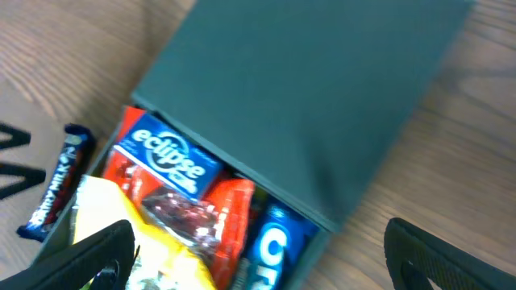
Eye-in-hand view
Which side of the frame, right or left, is free of the yellow packet at (x=169, y=269)?
a) left b) right
b
If pixels are streamed from the bottom row upward, does the blue mint pack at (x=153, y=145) arrive after the yellow packet at (x=169, y=269)?
a) yes b) no
a
If the photo is cropped starting at the upper edge, would the blue mint pack be removed before the yellow packet at (x=169, y=269)?
a) yes b) no
a
